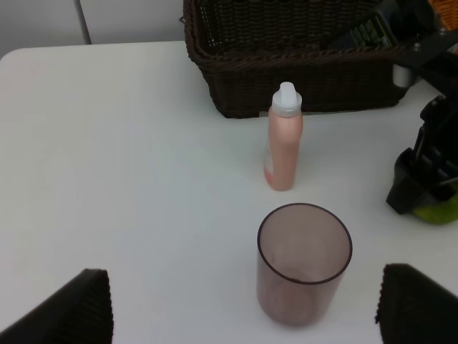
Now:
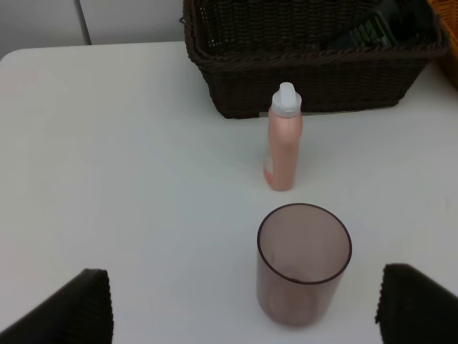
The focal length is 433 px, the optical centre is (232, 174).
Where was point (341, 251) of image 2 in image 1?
[342, 251]
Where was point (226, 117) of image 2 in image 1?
[226, 117]
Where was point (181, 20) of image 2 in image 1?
[181, 19]
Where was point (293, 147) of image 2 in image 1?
[294, 147]
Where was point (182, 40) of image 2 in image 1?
[182, 39]
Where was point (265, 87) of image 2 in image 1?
[266, 87]
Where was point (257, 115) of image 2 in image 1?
[258, 115]
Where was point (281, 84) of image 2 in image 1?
[281, 84]
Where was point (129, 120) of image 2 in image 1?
[129, 120]
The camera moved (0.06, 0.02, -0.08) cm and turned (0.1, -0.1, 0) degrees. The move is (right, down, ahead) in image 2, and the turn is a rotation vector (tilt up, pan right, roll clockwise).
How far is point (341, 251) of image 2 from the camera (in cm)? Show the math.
Match in image 1: (342, 251)
Lens distortion: small
Without the rotation = (342, 251) rotated by (-0.1, 0.1, 0) degrees = (343, 252)
Parallax in x = 343 − 341 = 2 px, too small to triangulate
Depth ≈ 32.4 cm
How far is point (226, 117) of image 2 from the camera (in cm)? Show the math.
Match in image 1: (226, 117)
Lens distortion: small
Without the rotation = (226, 117) rotated by (-0.1, 0.1, 0) degrees = (227, 118)
Parallax in x = 227 − 226 = 1 px, too small to triangulate
Depth ≈ 54.4 cm
